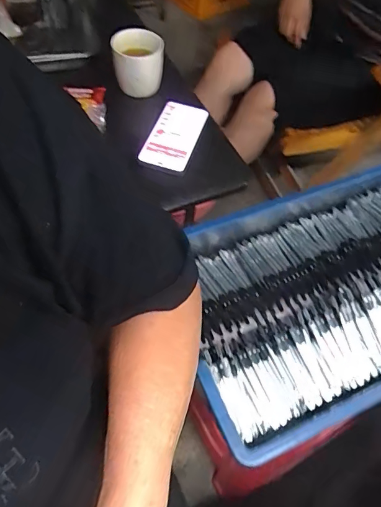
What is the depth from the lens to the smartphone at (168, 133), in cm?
67.4
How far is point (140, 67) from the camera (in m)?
0.664
